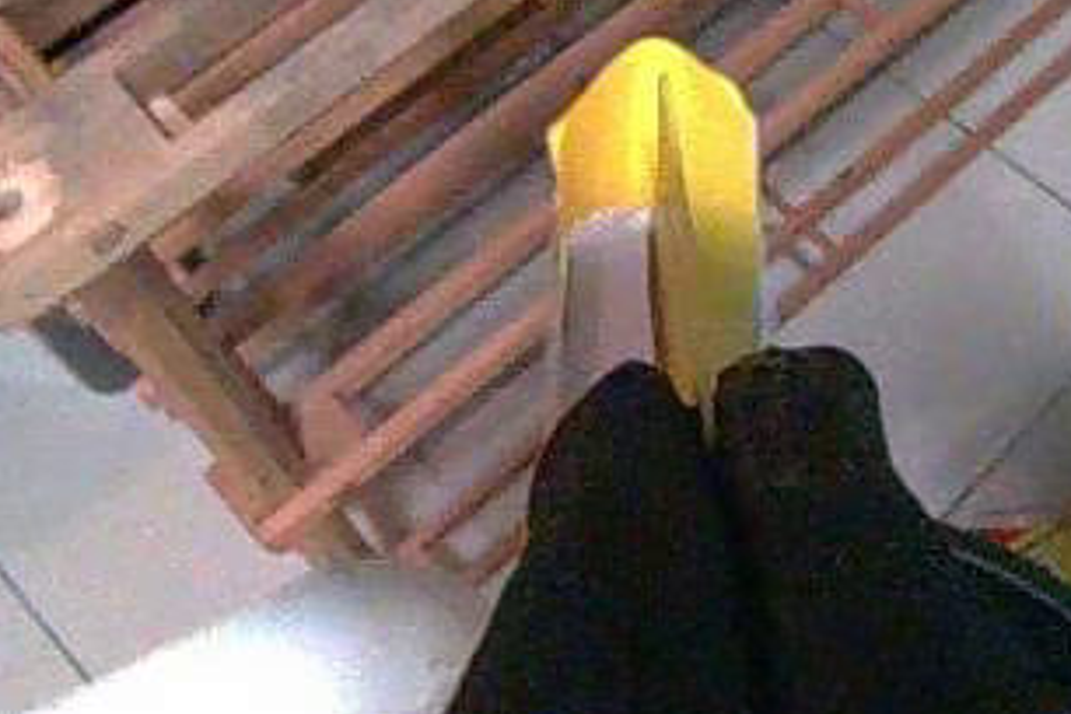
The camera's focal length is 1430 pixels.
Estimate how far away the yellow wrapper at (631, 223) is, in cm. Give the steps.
True span ≈ 1.9 cm
Endpoints: (558, 227), (760, 218)
Span in pixels = sqrt((760 - 558)^2 + (227 - 218)^2) = 202 px
Depth = focal length * true span / span in pixels = 1430 * 1.9 / 202 = 13.5 cm
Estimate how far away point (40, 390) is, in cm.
82.0
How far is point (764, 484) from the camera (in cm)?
8.4
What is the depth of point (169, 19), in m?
0.31
